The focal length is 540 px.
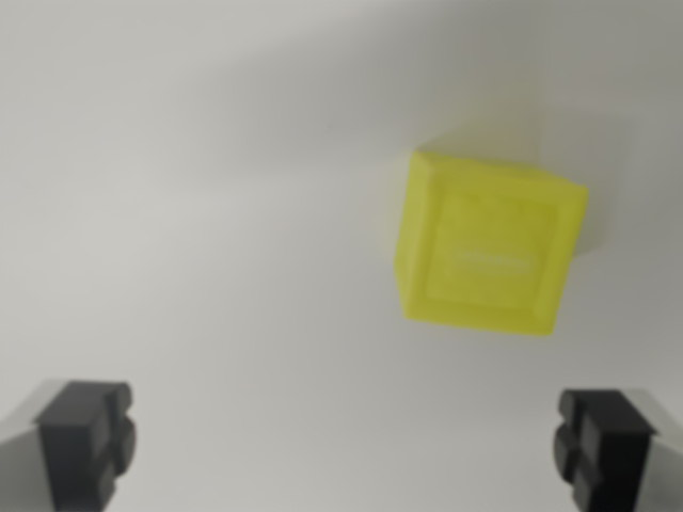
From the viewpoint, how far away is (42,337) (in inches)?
9.89

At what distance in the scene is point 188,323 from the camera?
0.816 feet

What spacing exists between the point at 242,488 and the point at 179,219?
0.462ft

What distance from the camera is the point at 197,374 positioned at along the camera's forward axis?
256 millimetres

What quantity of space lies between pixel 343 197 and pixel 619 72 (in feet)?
0.40

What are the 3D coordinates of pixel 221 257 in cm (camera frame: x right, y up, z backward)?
(-5.7, 0.0, -23.9)

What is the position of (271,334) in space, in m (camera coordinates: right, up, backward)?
(-0.036, -0.036, -0.250)

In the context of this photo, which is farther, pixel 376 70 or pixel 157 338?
pixel 157 338

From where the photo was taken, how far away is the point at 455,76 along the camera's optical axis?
21.5 centimetres

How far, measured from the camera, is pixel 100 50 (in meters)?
0.21

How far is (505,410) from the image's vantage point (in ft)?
0.86

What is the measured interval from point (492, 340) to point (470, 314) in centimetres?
6.7

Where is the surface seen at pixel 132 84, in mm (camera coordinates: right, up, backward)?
(-87, 69, -217)

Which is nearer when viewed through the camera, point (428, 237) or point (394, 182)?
point (428, 237)

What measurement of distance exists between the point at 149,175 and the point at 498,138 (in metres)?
0.15

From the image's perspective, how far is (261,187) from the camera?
9.04 inches

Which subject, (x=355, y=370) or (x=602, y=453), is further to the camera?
(x=355, y=370)

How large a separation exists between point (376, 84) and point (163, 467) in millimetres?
210

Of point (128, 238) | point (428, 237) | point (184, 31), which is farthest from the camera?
point (128, 238)

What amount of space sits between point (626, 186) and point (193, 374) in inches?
8.29

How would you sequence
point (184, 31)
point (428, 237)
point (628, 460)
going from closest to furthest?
point (628, 460) → point (428, 237) → point (184, 31)

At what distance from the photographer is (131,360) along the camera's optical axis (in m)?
0.25

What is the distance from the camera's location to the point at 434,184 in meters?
0.17
